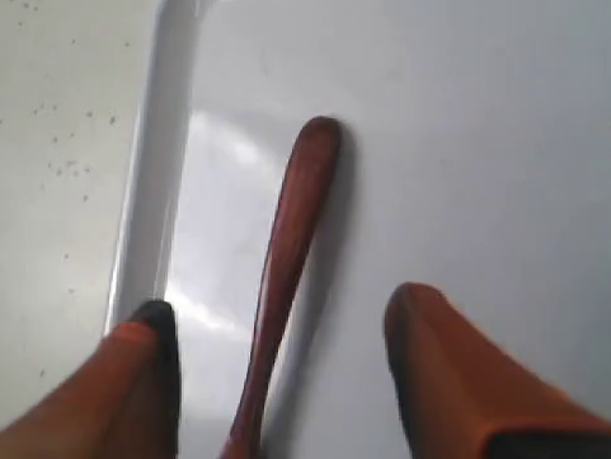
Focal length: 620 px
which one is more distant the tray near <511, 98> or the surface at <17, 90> The surface at <17, 90>.
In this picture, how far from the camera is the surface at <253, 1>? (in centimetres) Roughly 21.4 centimetres.
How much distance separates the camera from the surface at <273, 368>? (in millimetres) Roughly 203 millimetres.
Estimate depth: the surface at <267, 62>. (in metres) Roughly 0.210 metres.
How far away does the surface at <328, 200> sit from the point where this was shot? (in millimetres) Roughly 196 millimetres.
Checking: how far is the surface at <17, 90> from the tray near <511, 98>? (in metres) Roughly 0.221 metres.
